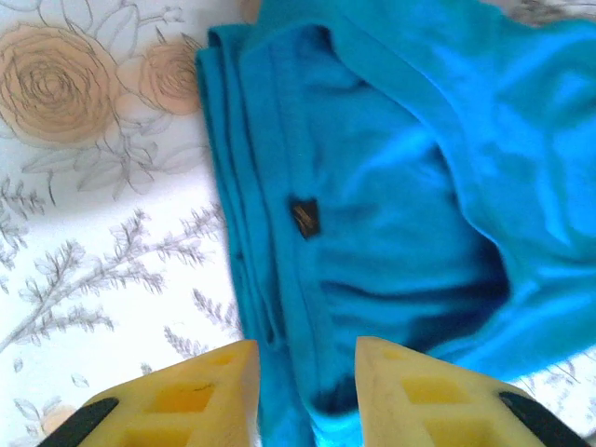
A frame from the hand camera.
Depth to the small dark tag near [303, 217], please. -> It's roughly 15.7 centimeters from the lens.
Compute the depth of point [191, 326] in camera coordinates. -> That's 15.8 centimeters.
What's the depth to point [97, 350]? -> That's 14.5 centimeters.
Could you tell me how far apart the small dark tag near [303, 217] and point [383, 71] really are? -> Approximately 6.9 centimeters.
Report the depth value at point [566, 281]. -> Roughly 22.6 centimeters from the viewpoint.
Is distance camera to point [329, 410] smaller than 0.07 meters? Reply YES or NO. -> NO.
